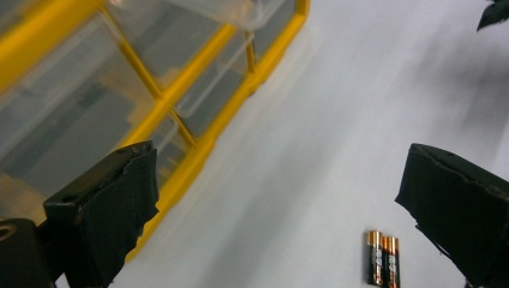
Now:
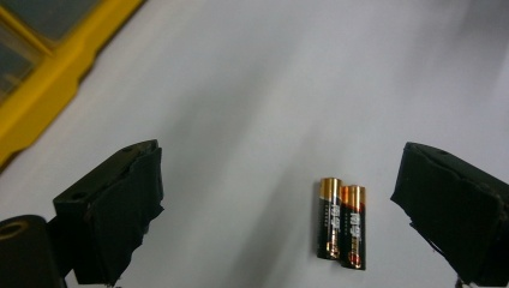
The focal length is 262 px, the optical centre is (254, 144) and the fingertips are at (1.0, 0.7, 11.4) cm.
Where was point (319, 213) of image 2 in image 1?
[367, 254]
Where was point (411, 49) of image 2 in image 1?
[428, 137]
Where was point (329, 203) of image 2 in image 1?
[374, 248]
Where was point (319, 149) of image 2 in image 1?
[365, 210]
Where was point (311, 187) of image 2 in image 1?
[361, 236]
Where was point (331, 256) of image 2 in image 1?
[377, 283]
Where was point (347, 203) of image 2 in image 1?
[386, 248]
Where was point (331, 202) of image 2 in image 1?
[375, 247]
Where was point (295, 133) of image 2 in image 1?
[348, 198]
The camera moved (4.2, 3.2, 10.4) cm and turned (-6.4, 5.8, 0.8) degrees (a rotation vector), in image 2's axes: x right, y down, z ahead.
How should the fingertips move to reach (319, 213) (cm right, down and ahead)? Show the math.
Match in image 1: (367, 254)
Lens distortion: small, but there's too little parallax to triangulate reliably
Estimated depth ≈ 16.2 cm
Right of the camera = (x - centre x) × depth / focal length = (319 - 254) × 16.2 / 262 = 4.0 cm
Down from the camera = (y - centre y) × depth / focal length = (213 - 144) × 16.2 / 262 = 4.3 cm
Offset = (right, down, depth) - fingertips = (4.0, 4.3, 16.2) - (1.0, 0.7, 11.4) = (3.0, 3.6, 4.8) cm
Would closing now pinch that exact spot? no
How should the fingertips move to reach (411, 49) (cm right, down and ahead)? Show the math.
Match in image 1: (428, 137)
Lens distortion: small
Without the rotation = (428, 137) rotated by (6.4, -5.8, -0.8) degrees = (393, 107)
Disparity in y = 107 - 49 = 58 px
Pixels from centre = 107 - 144 = -37 px
Depth = (focal length × move down - pixels from centre × move ahead) / disparity = (262 × 3.2 - (-37) × 10.4) / 58 = (838.4 - (-384.8)) / 58 = 1223.2 / 58 = 21.1 cm
Right of the camera = (x - centre x) × depth / focal length = (411 - 254) × 21.1 / 262 = 12.6 cm
Down from the camera = (y - centre y) × depth / focal length = (49 - 144) × 21.1 / 262 = -7.7 cm
Offset = (right, down, depth) - fingertips = (12.6, -7.7, 21.1) - (1.0, 0.7, 11.4) = (11.6, -8.4, 9.7) cm
Would closing now pinch that exact spot? no
